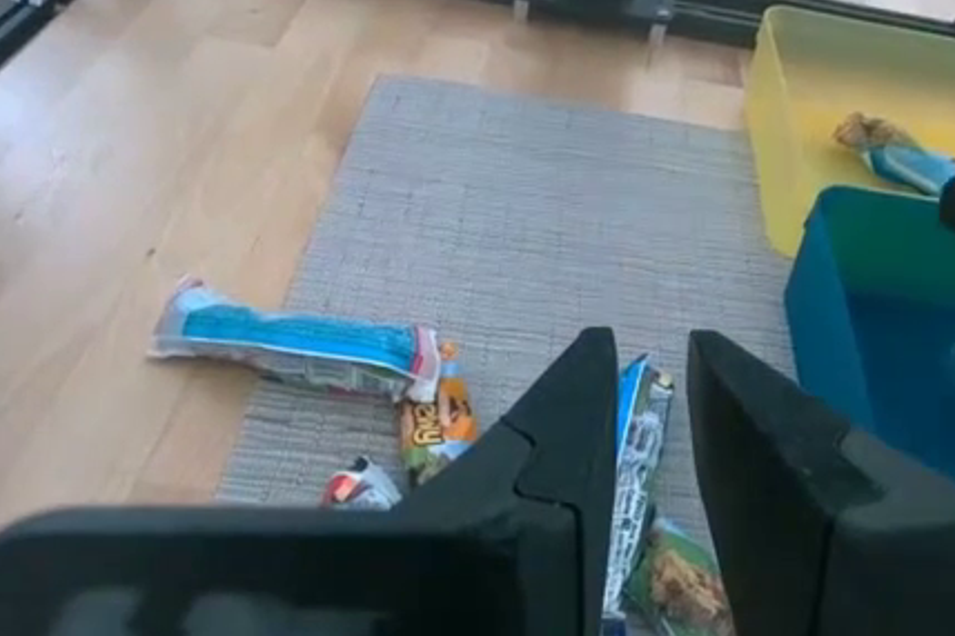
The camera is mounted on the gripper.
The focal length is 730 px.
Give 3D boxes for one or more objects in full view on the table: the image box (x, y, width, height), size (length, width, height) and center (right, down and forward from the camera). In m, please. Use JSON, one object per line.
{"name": "blue white snack wrapper", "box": [149, 280, 292, 123], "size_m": [0.122, 0.031, 0.036], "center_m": [-0.074, 0.012, 0.327]}

